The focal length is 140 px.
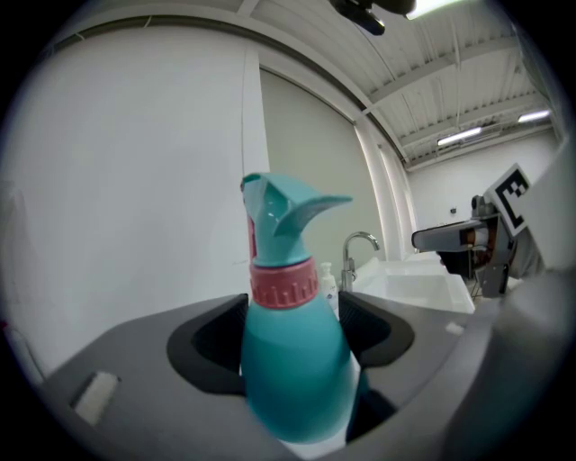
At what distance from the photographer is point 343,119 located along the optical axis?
1363 mm

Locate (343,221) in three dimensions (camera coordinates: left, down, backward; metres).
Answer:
(-0.371, -0.055, -0.904)

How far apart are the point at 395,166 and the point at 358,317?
9.577 feet

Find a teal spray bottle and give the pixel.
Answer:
(292, 351)

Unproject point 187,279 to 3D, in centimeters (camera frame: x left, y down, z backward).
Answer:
(23.3, 11.4, -25.7)

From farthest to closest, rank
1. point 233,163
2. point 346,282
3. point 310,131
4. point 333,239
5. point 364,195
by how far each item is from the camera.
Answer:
point 364,195 > point 310,131 > point 333,239 > point 346,282 > point 233,163

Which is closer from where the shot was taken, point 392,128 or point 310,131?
point 310,131

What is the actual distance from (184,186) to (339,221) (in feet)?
2.770

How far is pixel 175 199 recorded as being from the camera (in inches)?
10.46

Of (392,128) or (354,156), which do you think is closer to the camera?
(354,156)

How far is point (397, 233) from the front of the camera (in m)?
1.290

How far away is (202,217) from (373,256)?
132.8 centimetres

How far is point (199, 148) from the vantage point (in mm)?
308

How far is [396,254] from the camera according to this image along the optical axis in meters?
1.296

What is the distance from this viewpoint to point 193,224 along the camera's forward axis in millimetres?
284

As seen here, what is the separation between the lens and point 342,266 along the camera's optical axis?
2.698 feet

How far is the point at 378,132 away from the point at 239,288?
9.046ft

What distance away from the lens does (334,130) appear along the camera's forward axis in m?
1.125
